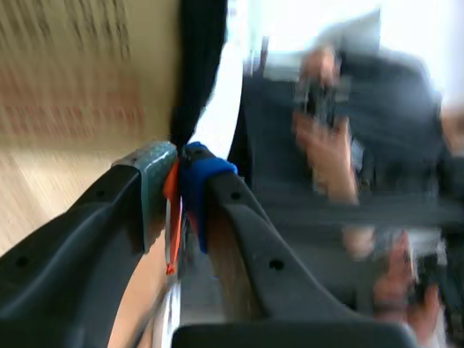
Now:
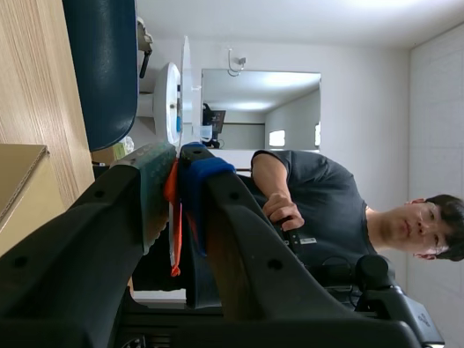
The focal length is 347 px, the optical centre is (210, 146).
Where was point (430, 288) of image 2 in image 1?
out of view
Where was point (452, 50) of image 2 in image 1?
out of view
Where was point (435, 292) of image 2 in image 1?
out of view
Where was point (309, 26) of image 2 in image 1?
out of view
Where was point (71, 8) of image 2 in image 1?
out of view
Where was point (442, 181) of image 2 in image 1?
out of view
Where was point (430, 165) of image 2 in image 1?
out of view
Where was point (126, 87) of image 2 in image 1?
out of view
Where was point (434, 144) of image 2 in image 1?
out of view
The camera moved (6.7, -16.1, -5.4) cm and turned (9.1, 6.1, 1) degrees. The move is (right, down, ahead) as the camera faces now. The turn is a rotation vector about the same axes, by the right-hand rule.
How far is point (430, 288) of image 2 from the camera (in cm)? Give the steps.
Same point in image 1: out of view, so can't triangulate
Depth ≈ 223.6 cm
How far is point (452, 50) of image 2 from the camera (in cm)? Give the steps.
Same point in image 1: out of view, so can't triangulate
Depth ≈ 209.3 cm
